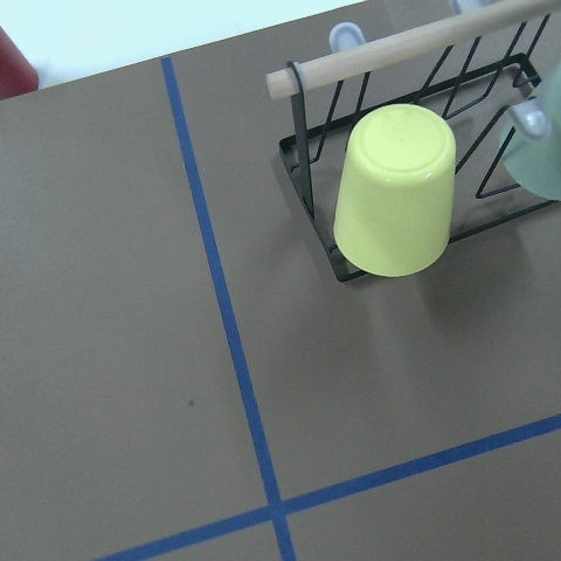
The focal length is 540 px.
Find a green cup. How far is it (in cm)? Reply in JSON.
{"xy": [395, 203], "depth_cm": 29.5}
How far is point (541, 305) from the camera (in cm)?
42.8
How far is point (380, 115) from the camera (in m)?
0.300
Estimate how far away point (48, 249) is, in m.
0.454
